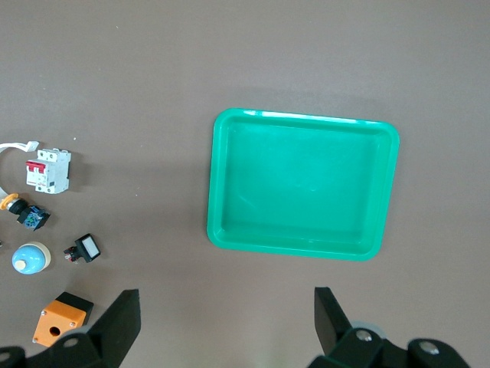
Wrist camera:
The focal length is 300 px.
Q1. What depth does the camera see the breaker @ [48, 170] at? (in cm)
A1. About 52 cm.

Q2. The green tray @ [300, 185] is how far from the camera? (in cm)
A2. About 57 cm.

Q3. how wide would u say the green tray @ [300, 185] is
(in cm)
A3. About 33 cm.

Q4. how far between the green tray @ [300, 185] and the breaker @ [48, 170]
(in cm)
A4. About 46 cm.

